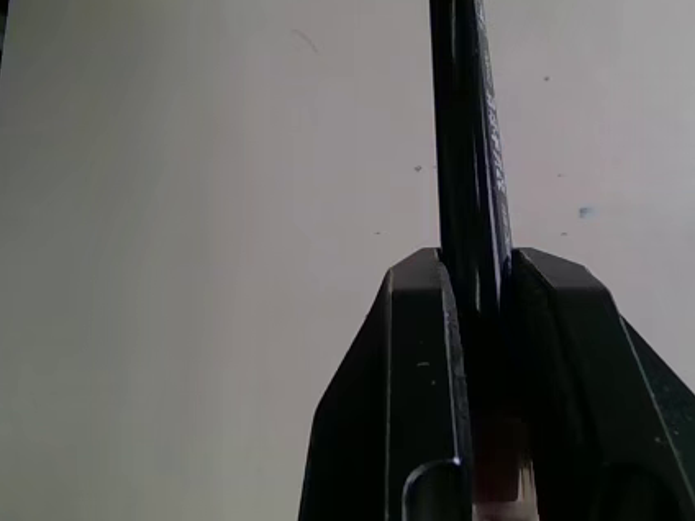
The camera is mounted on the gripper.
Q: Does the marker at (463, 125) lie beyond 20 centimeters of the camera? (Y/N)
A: N
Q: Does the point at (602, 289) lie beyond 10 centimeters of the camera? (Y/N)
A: N
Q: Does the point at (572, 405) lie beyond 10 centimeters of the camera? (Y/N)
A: N
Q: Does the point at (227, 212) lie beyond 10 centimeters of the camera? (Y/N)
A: Y
